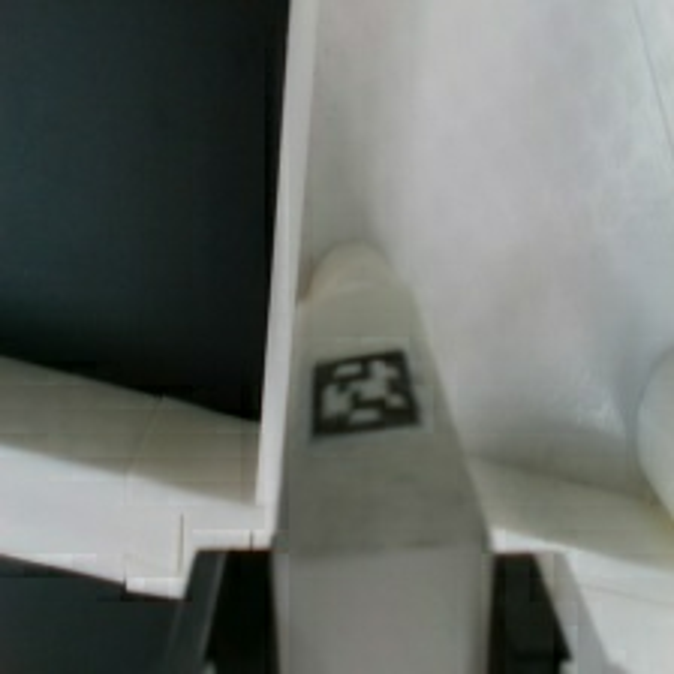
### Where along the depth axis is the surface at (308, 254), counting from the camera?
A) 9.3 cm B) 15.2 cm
B)

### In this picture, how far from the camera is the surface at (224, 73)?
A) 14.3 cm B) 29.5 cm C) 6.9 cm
A)

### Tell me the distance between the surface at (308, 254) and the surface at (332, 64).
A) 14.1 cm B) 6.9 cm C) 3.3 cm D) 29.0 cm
C)

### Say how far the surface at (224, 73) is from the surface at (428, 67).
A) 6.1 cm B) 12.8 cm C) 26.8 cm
A)

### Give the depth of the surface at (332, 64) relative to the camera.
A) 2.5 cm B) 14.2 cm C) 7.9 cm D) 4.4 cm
B)

